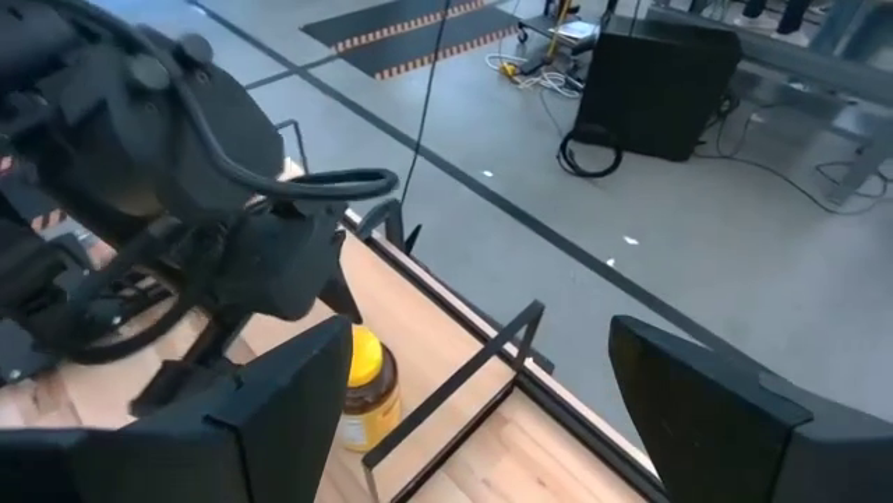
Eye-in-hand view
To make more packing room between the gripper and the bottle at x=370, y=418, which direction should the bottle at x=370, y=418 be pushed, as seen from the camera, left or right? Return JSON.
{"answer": "left"}

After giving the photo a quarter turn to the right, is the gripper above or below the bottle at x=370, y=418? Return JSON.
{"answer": "below"}

